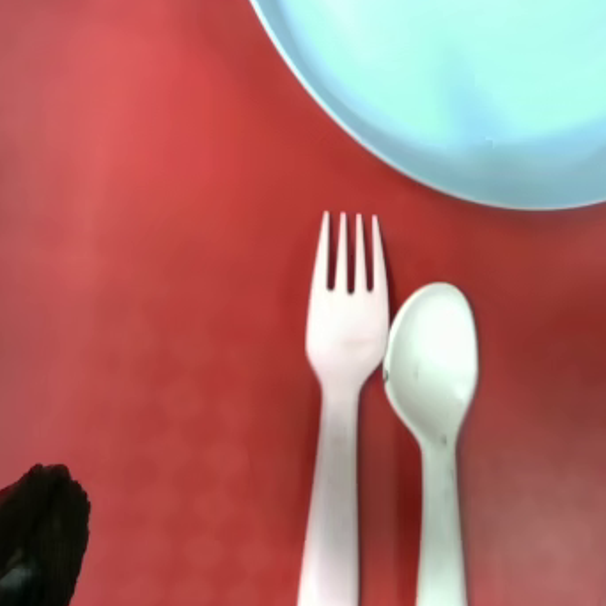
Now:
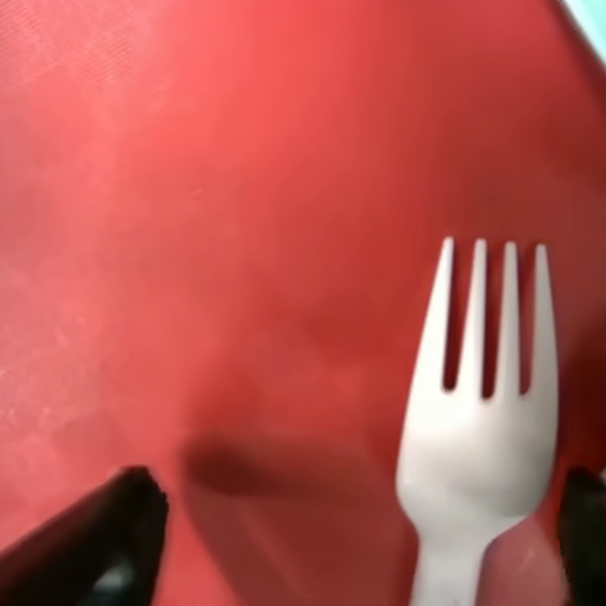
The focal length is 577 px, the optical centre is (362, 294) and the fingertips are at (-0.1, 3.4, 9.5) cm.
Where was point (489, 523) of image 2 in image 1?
[361, 362]
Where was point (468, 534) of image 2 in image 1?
[351, 370]
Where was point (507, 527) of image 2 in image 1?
[373, 366]
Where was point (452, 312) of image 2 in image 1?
[330, 249]
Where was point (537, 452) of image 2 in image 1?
[383, 319]
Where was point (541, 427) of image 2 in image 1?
[384, 306]
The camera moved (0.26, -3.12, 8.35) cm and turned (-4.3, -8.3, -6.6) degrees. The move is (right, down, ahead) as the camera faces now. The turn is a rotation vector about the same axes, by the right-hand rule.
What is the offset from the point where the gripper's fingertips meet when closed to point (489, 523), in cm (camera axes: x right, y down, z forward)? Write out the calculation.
Same point in image 1: (361, 362)
Lens distortion: small
With the camera's turn undone = (361, 362) rotated by (4.3, 8.3, 6.6) degrees = (439, 323)
Parallax in y = 323 - 523 = -200 px
Pixels from centre = 323 - 294 = 29 px
Depth = (focal length * move down - pixels from centre * move ahead) / parallax = (577 * (-3.12) - 29 * 8.35) / (-200) = (-1800.24 - 242.15) / (-200) = -2042.39 / (-200) = 10.2 cm
Right of the camera = (x - centre x) * depth / focal length = (489 - 362) * 10.2 / 577 = 2.2 cm
Down from the camera = (y - centre y) * depth / focal length = (523 - 294) * 10.2 / 577 = 4.0 cm
Offset = (right, down, depth) - fingertips = (2.2, 4.0, 10.2) - (-0.1, 3.4, 9.5) = (2.3, 0.6, 0.7) cm
Between the fingers? maybe
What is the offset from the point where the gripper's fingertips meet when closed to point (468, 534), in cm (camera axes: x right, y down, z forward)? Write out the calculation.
Same point in image 1: (351, 370)
Lens distortion: small
With the camera's turn undone = (351, 370) rotated by (4.3, 8.3, 6.6) degrees = (428, 330)
Parallax in y = 330 - 534 = -204 px
Pixels from centre = 330 - 294 = 36 px
Depth = (focal length * move down - pixels from centre * move ahead) / parallax = (577 * (-3.12) - 36 * 8.35) / (-204) = (-1800.24 - 300.6) / (-204) = -2100.84 / (-204) = 10.3 cm
Right of the camera = (x - centre x) * depth / focal length = (468 - 362) * 10.3 / 577 = 1.9 cm
Down from the camera = (y - centre y) * depth / focal length = (534 - 294) * 10.3 / 577 = 4.3 cm
Offset = (right, down, depth) - fingertips = (1.9, 4.3, 10.3) - (-0.1, 3.4, 9.5) = (2.0, 0.9, 0.8) cm
Between the fingers? maybe
